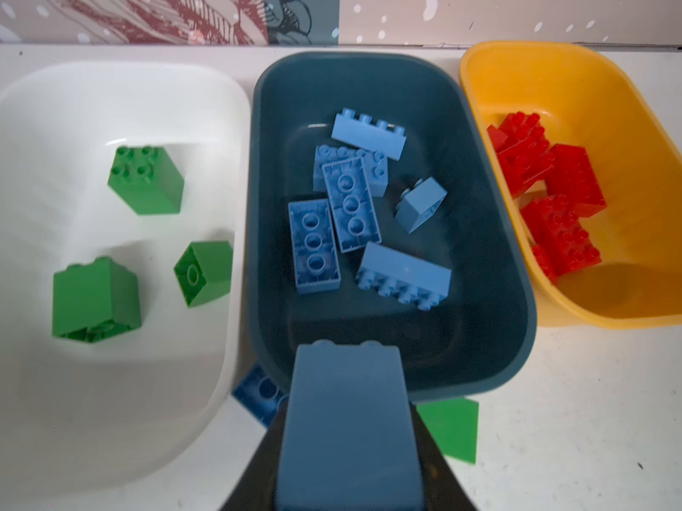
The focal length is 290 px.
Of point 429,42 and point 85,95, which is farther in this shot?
point 429,42

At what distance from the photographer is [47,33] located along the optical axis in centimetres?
32.1

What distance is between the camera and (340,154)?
0.800 ft

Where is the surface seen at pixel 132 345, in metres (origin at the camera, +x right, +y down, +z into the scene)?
(-0.142, 0.058, 0.200)

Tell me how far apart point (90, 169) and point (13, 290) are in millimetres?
103

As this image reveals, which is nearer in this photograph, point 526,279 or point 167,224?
point 526,279

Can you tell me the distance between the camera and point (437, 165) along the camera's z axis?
0.848ft

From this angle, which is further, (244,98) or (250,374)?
(244,98)

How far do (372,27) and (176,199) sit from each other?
12.25 inches

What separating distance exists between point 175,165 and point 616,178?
0.403 metres

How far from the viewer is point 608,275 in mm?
250

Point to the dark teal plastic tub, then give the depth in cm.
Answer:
(490, 309), 19.6 cm

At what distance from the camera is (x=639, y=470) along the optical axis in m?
0.200

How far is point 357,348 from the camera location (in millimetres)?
80

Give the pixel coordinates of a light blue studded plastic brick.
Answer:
(345, 388)

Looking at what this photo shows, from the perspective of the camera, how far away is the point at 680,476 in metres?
0.200

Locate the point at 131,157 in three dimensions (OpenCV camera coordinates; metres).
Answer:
(-0.150, -0.066, 0.207)

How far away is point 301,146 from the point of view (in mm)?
268

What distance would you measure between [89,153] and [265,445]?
285 millimetres
